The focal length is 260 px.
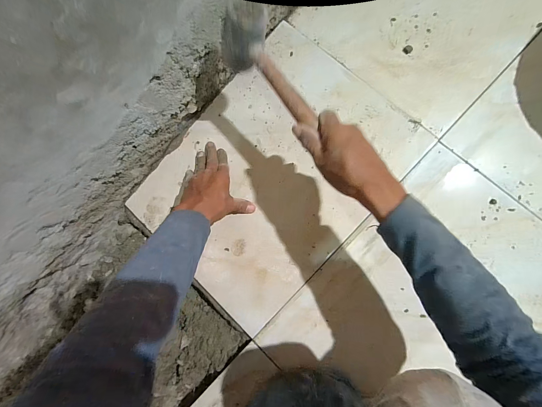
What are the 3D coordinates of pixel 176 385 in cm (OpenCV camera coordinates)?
(-19.8, 37.9, 55.0)

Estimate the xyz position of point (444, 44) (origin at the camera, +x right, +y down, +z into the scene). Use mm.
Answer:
(321, -295, 489)

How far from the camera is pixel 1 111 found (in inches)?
10.50

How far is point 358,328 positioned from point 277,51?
0.550 metres

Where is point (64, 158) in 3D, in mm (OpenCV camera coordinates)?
(-285, -62, 362)

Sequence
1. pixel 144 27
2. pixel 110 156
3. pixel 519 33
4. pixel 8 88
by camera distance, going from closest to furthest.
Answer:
pixel 8 88
pixel 144 27
pixel 110 156
pixel 519 33

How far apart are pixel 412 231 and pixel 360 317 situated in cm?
26.1

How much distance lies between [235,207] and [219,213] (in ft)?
0.187

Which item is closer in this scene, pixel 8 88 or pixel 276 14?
pixel 8 88

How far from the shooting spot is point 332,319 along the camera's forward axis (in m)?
0.478

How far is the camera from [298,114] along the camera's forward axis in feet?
1.173

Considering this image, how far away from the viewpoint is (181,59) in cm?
39.4

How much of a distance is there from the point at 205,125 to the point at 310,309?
1.354 ft

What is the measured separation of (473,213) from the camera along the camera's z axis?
458 mm

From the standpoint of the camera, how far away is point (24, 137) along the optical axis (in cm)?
30.1

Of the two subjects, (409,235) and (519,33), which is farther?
(519,33)

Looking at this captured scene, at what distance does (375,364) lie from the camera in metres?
0.459

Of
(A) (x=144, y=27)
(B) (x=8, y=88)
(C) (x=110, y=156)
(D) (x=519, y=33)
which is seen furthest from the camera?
(D) (x=519, y=33)

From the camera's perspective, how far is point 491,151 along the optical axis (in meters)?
0.459

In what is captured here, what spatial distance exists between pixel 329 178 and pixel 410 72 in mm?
330

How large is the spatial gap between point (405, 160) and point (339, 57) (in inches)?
9.33

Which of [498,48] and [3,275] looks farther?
[498,48]

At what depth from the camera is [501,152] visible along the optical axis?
1.495ft
